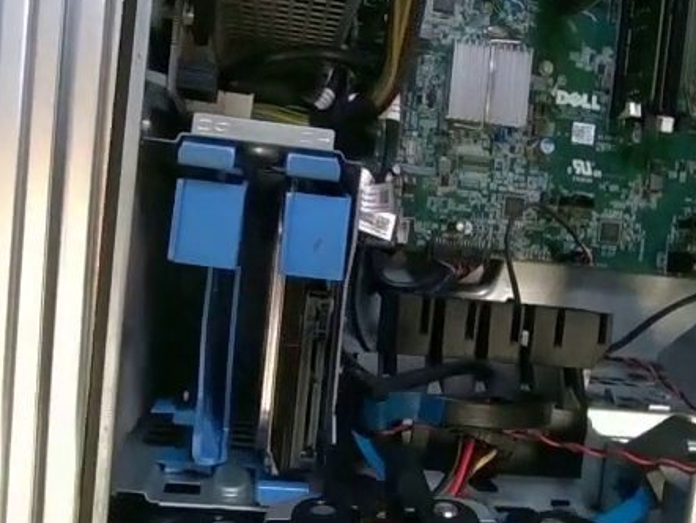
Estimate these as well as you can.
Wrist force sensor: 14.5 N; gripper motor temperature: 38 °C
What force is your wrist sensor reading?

My wrist force sensor reads 14.5 N.

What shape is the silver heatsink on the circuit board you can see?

It looks roughly square, with ridges running along it.

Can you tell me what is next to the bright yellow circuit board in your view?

The circuit board is green rather than yellow, and next to it are cables and a metal drive bay with blue plastic parts.

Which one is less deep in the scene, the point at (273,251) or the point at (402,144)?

The point at (273,251).

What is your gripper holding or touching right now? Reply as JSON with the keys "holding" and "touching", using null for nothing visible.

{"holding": null, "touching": null}

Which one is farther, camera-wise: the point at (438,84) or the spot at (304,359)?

The point at (438,84).

